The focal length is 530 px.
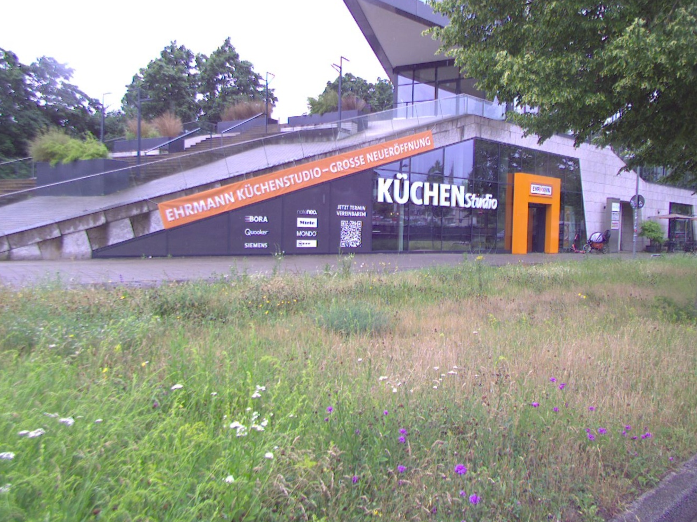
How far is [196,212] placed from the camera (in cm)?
1698

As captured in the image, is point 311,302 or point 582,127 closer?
point 311,302

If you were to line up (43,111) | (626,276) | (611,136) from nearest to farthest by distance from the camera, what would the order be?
(611,136) → (626,276) → (43,111)

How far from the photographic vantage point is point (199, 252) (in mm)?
17120

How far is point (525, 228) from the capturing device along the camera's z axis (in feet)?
87.2

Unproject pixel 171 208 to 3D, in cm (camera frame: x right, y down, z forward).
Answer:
(-547, -159, 1652)

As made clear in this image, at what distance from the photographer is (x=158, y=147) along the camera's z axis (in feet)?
79.6

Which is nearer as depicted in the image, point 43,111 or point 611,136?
point 611,136

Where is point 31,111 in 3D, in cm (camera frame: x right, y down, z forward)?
(-2246, -1021, 3781)

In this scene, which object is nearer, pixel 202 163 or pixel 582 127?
pixel 582 127

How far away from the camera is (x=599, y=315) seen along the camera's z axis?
7172 mm

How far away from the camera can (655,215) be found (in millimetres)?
36930

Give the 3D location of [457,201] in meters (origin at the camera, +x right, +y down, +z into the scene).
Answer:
(5.02, -2.64, 23.89)

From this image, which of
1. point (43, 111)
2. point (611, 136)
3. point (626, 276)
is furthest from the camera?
point (43, 111)

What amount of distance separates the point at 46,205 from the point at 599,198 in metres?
29.7

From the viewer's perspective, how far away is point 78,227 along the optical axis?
15.1 m

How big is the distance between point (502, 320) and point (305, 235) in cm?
1296

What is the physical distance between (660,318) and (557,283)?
3.56m

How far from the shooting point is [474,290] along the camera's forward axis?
372 inches

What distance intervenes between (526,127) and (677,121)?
2.95 m

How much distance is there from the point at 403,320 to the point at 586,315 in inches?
99.1

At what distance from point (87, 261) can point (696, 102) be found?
1439 cm

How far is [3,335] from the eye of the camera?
4819 mm
